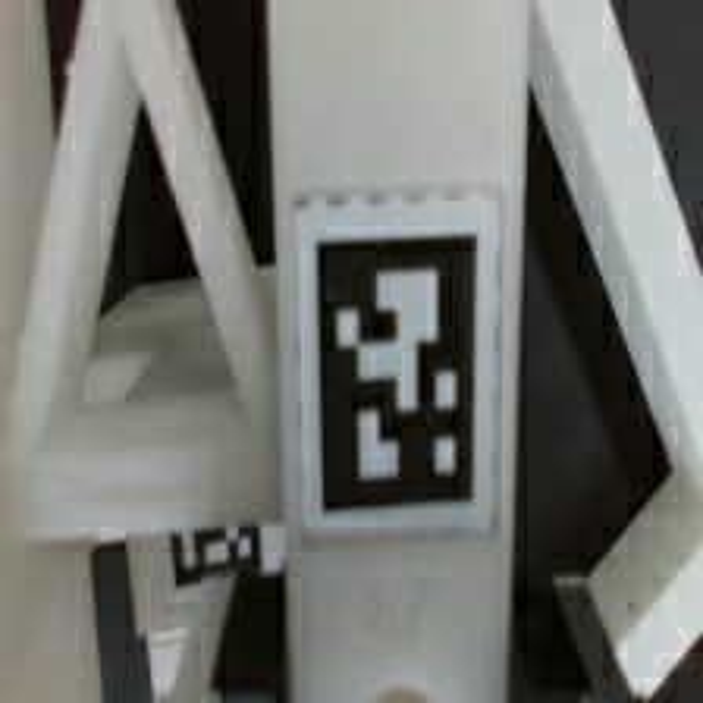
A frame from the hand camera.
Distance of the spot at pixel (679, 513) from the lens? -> Measured from the camera, the spot at pixel (679, 513) is 21.3 centimetres away.
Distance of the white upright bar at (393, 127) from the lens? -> Measured from the camera, the white upright bar at (393, 127) is 6.7 centimetres away.
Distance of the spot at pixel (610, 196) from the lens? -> Measured from the camera, the spot at pixel (610, 196) is 18.4 centimetres away.
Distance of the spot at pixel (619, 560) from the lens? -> Measured from the camera, the spot at pixel (619, 560) is 22.4 centimetres away.
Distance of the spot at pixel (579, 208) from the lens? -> Measured from the camera, the spot at pixel (579, 208) is 20.6 centimetres away.
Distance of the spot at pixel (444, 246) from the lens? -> Measured from the camera, the spot at pixel (444, 246) is 6.8 centimetres away.
